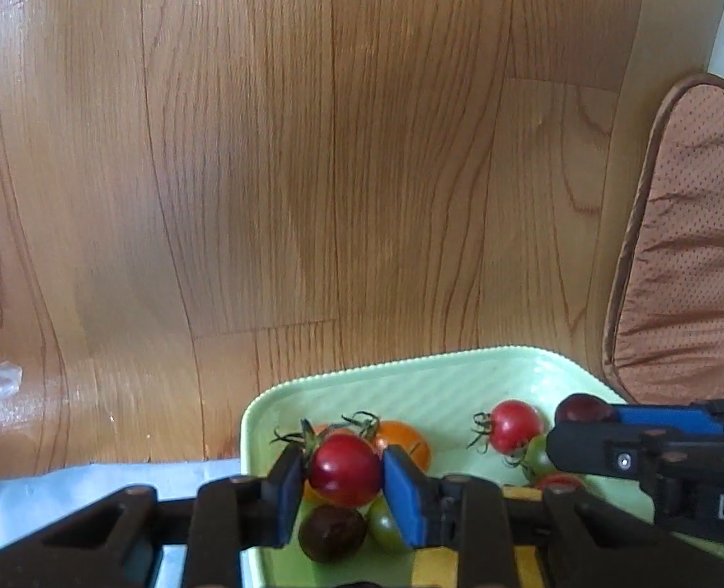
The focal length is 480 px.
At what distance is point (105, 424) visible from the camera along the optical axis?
0.790 feet

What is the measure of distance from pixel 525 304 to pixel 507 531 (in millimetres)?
240

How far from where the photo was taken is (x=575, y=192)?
0.877ft

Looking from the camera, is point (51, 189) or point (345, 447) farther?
point (51, 189)

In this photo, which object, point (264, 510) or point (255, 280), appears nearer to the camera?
point (264, 510)

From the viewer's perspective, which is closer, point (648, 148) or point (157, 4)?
point (157, 4)

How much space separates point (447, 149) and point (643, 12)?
15.7 centimetres

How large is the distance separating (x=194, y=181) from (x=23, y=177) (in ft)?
0.317

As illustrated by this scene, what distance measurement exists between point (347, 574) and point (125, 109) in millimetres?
228

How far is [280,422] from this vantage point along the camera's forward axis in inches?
8.19

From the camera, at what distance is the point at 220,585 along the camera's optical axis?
0.191ft

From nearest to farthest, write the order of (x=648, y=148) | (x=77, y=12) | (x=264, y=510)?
(x=264, y=510) → (x=77, y=12) → (x=648, y=148)

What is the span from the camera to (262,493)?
0.101 meters

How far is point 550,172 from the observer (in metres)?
0.258

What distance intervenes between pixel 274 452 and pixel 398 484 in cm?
8.9

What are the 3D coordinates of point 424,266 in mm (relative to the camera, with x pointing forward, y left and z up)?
(271, -36, 16)

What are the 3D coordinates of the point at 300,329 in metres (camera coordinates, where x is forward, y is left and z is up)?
(0.270, 0.035, -0.020)

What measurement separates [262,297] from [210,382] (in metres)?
0.060

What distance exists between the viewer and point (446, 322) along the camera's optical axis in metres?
0.289

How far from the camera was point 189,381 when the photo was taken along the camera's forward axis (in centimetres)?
26.0

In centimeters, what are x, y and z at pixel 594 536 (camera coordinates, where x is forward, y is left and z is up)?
(7.3, -4.5, -4.4)

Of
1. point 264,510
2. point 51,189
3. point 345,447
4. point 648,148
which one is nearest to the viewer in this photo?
point 264,510

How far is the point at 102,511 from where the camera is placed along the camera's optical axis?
0.075 metres
